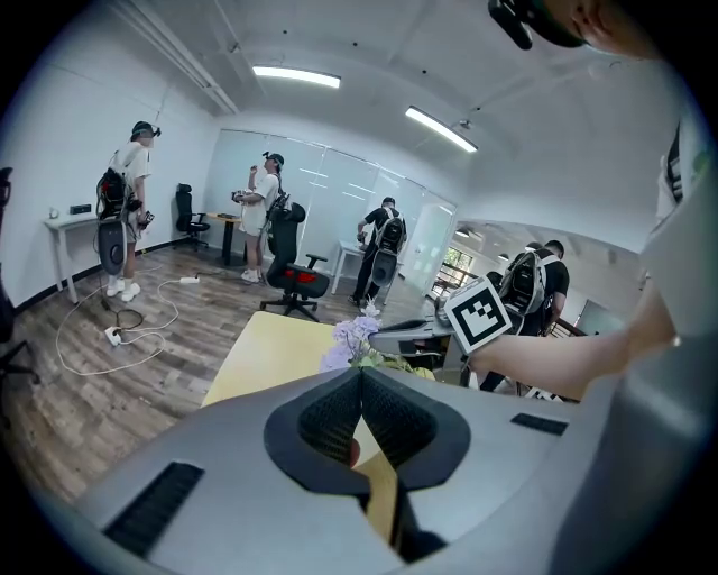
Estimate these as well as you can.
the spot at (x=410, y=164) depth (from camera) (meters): 3.3
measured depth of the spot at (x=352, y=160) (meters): 3.1
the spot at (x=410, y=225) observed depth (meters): 3.8
